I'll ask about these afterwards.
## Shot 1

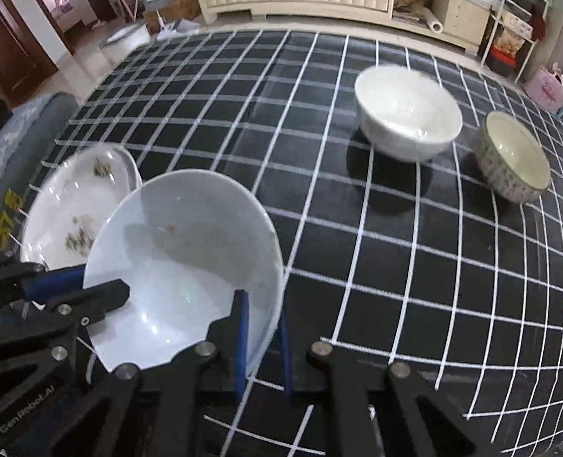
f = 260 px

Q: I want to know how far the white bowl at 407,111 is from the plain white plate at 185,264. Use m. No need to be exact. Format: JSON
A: {"estimate_m": 0.26}
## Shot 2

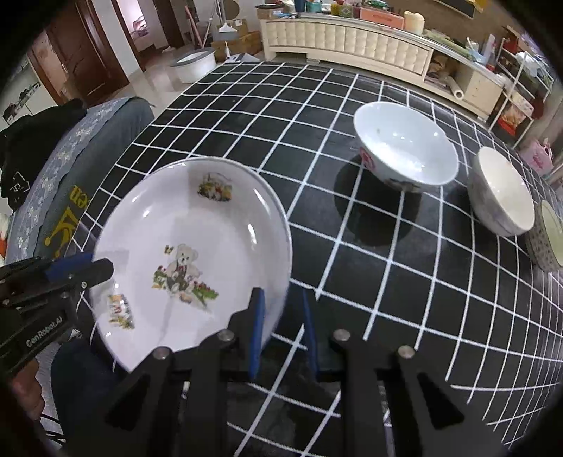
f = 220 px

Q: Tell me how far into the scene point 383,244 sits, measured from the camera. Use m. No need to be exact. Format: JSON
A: {"estimate_m": 0.18}
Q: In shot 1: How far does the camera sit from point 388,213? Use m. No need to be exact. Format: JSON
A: {"estimate_m": 0.22}
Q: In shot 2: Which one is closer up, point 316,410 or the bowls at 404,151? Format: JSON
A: {"estimate": "point 316,410"}
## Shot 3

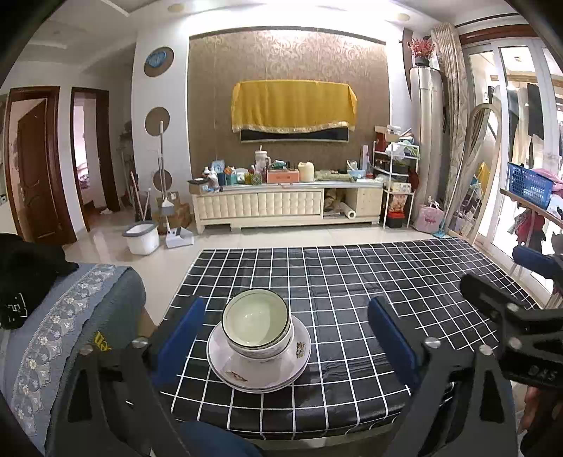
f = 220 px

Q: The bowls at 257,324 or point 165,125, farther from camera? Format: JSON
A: {"estimate": "point 165,125"}
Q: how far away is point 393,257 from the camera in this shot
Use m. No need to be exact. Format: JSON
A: {"estimate_m": 0.66}
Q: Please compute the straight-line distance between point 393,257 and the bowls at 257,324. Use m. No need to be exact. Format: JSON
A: {"estimate_m": 0.54}
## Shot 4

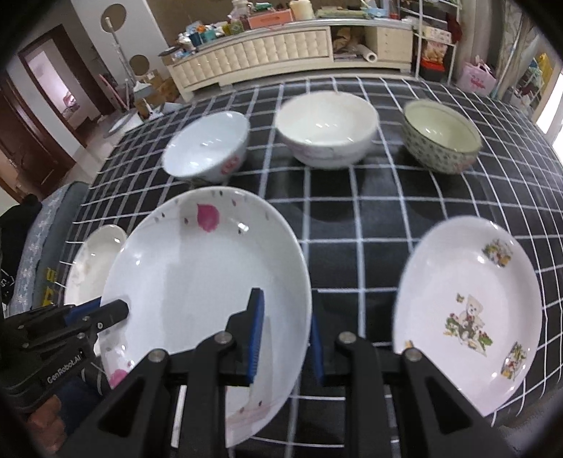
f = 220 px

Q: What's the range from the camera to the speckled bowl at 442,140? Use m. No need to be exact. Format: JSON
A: {"estimate_m": 0.22}
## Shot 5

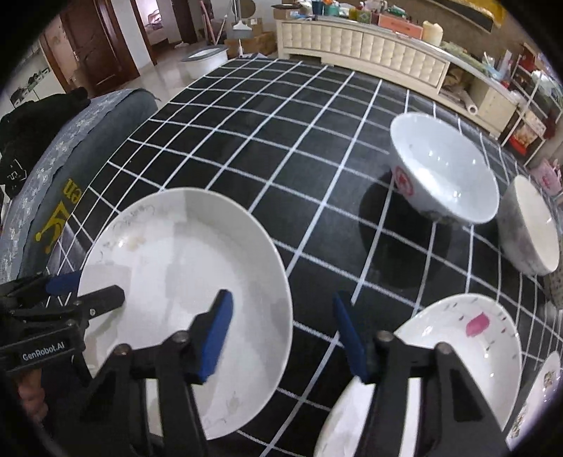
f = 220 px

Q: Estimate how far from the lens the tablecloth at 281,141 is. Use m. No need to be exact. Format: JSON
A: {"estimate_m": 0.20}
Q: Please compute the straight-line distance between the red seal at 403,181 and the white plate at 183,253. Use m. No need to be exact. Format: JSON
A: {"estimate_m": 0.17}
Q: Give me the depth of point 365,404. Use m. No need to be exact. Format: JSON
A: {"estimate_m": 0.10}
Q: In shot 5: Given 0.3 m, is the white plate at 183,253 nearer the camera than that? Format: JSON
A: {"estimate": true}
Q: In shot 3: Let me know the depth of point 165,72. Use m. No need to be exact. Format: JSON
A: {"estimate_m": 1.43}
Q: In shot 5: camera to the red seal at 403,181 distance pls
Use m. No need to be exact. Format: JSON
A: {"estimate_m": 0.13}
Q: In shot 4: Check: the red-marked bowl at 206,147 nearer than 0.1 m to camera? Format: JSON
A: {"estimate": false}
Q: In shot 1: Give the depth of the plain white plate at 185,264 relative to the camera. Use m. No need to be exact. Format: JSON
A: {"estimate_m": 0.14}
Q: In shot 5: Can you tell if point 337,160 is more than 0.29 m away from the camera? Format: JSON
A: {"estimate": false}
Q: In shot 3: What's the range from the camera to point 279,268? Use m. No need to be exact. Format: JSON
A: {"estimate_m": 0.62}
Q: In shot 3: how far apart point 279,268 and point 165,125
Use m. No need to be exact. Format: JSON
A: {"estimate_m": 1.97}
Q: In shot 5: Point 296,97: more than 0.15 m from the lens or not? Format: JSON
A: {"estimate": true}
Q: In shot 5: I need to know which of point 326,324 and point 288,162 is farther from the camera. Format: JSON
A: {"estimate": "point 288,162"}
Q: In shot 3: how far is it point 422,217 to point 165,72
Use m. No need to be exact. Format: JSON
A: {"estimate_m": 2.92}
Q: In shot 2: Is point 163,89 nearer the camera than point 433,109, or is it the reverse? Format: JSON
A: {"estimate": "point 433,109"}
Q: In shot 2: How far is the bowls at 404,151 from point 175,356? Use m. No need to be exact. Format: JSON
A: {"estimate_m": 0.26}
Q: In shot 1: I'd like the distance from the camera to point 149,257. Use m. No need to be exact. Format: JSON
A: {"estimate_m": 0.14}
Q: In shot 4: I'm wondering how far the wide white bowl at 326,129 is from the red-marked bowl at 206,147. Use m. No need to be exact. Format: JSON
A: {"estimate_m": 0.16}
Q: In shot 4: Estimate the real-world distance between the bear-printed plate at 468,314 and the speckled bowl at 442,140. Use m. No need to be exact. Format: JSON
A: {"estimate_m": 0.21}
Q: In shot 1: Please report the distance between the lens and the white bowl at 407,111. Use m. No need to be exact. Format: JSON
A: {"estimate_m": 0.24}
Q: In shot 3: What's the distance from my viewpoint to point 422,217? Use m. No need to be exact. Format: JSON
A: {"estimate_m": 1.77}
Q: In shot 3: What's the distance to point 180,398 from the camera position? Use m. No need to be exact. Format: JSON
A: {"estimate_m": 0.25}
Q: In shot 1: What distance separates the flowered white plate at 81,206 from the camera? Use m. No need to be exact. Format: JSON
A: {"estimate_m": 0.22}
